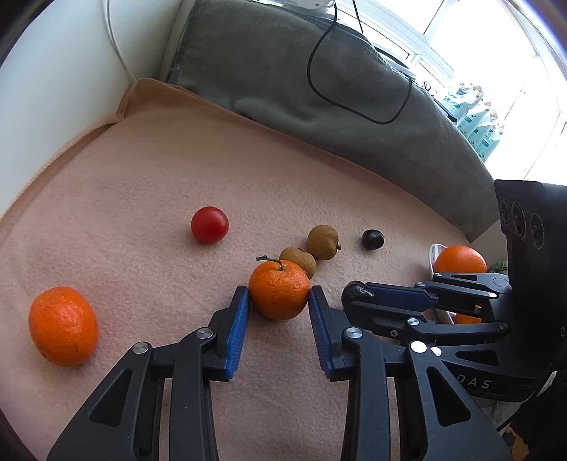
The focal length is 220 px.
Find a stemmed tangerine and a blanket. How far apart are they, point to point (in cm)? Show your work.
Stemmed tangerine: pixel (278, 289), depth ~ 11.3 cm
Blanket: pixel (141, 177), depth ~ 15.4 cm
Offset across the image ~ 14.1 cm
Depth offset = 15.4 - 11.3 = 4.1 cm
Straight-line distance = sqrt(offset across the image**2 + depth offset**2) = sqrt(14.1**2 + 4.1**2) = 14.7 cm
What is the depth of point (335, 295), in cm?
16.3
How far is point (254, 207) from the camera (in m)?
0.188
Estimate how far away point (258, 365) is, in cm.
10.5
